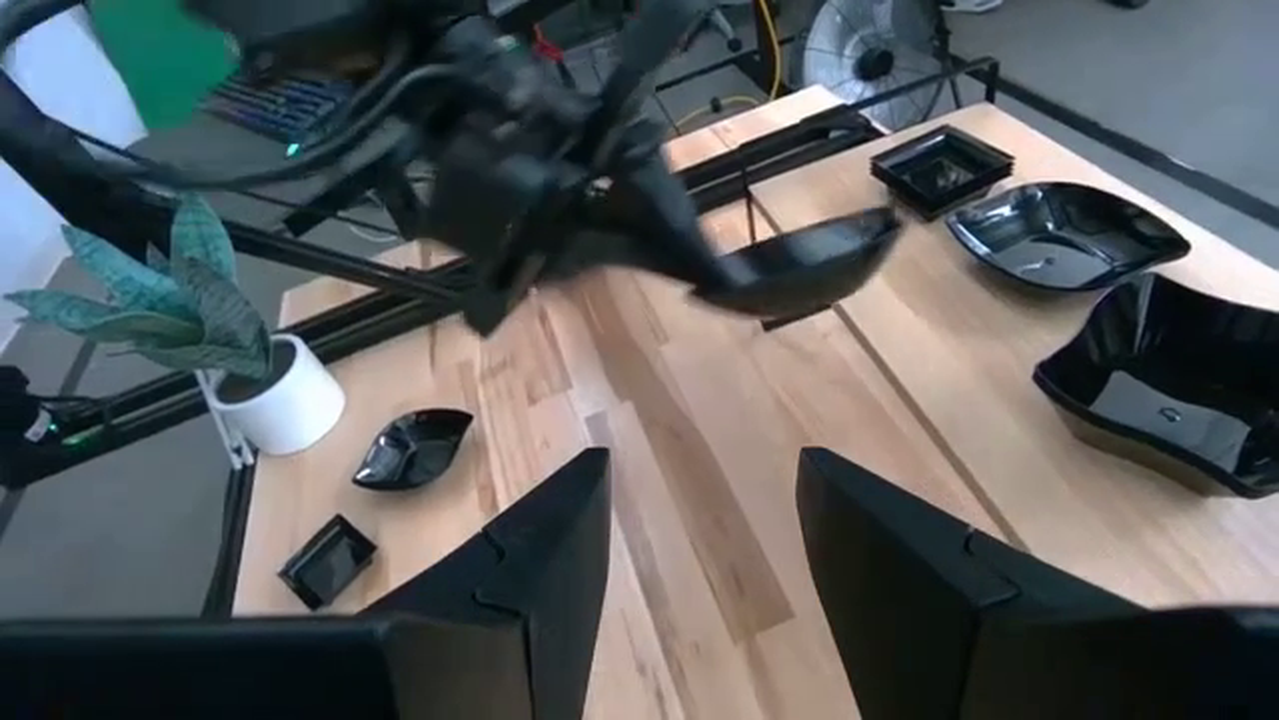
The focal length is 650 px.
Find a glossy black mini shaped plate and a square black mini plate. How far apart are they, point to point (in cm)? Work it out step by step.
Glossy black mini shaped plate: at (1162, 381), depth ≈ 28.8 cm
Square black mini plate: at (940, 171), depth ≈ 41.7 cm
Gap in the image plane ≈ 13.9 cm
Depth gap = 41.7 − 28.8 = 12.9 cm
Straight-line distance = √(gap in the image plane² + depth gap²) = √(13.9² + 12.9²) = 19.0 cm
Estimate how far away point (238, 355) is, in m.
0.57
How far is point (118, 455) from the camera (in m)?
0.72
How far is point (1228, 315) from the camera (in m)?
0.27
